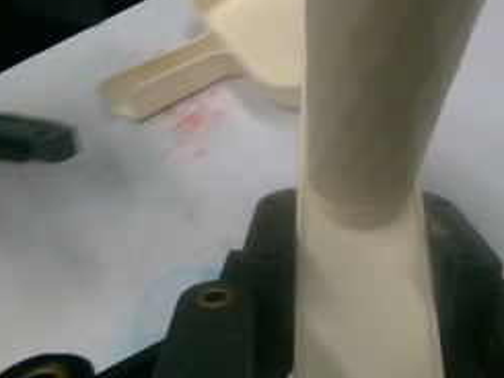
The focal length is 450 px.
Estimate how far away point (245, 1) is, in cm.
34.8
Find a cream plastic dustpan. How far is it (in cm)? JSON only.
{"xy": [247, 5], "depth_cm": 34.4}
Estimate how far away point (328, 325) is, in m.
0.081
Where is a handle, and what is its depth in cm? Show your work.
Position in the image: (138, 91)
Edges: (109, 105), (226, 50)
Apparent size = √((226 - 109)² + (105 - 50)²) = 129 px
True size ≈ 8.3 cm
Depth = focal length · true size / apparent size = 450 · 8.3 / 129 = 29.0 cm
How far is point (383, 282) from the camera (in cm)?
8.5
